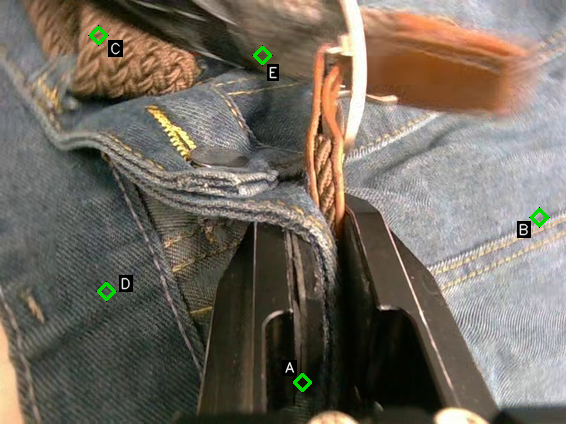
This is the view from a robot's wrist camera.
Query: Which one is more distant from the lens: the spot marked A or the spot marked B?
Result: the spot marked B
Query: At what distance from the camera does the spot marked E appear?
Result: 11.5 centimeters
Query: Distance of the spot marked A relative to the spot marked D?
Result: 5.5 centimeters
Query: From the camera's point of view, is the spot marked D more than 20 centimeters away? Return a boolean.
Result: false
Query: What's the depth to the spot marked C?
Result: 10.0 centimeters
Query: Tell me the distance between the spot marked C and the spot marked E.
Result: 4.9 centimeters
